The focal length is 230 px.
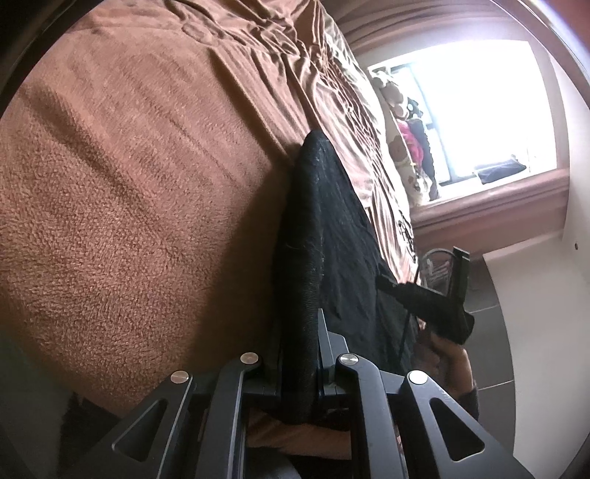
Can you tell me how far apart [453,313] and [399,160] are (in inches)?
65.56

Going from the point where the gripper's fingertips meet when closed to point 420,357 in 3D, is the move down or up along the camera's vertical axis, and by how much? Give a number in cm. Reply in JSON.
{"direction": "down", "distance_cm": 9.8}

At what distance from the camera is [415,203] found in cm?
167.3

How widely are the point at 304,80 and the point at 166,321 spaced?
49.4 centimetres

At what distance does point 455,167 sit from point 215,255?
2.86 m

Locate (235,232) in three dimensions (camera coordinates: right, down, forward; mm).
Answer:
(-38, -15, 141)

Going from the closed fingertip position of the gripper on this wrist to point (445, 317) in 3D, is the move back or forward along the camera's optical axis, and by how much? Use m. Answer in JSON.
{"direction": "forward", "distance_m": 0.076}

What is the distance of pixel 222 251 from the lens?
0.13m

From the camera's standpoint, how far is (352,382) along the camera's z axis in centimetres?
6.9

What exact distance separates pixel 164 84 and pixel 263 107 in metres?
0.13

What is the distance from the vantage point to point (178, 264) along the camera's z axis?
0.10 metres

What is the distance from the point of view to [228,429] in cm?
4.5

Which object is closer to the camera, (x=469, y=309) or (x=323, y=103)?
(x=323, y=103)

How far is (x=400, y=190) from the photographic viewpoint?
1.26m

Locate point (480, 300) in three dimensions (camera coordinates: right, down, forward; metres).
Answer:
(1.644, 0.396, 1.499)

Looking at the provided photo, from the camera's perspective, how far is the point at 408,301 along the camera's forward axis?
0.25 metres

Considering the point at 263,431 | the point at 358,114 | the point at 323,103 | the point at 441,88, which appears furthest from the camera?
the point at 441,88

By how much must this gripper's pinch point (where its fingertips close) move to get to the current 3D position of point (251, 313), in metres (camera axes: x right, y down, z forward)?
(-0.027, 0.000, 0.004)

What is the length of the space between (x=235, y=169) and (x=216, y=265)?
0.08 m

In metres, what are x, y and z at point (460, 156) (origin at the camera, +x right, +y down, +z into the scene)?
(1.878, -1.127, 1.894)

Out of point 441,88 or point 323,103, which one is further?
point 441,88

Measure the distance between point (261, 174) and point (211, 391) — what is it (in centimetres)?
16.5

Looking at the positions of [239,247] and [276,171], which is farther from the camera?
[276,171]

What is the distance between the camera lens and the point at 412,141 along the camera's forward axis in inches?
59.04

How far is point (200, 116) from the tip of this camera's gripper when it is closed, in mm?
154

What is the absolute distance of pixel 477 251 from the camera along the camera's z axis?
1.66m

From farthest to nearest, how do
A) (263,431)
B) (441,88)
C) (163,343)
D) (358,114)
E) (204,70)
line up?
(441,88) > (358,114) > (204,70) > (263,431) > (163,343)
